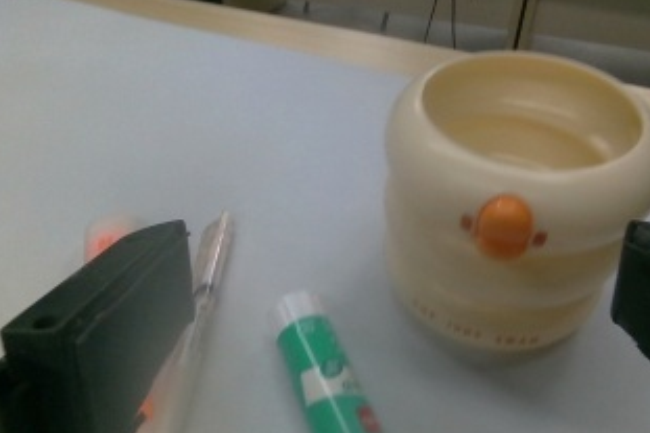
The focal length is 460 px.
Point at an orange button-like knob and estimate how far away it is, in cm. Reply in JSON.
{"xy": [504, 226], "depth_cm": 13.9}
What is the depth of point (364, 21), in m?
2.010
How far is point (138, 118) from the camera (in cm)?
34.1
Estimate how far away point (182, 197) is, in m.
0.278
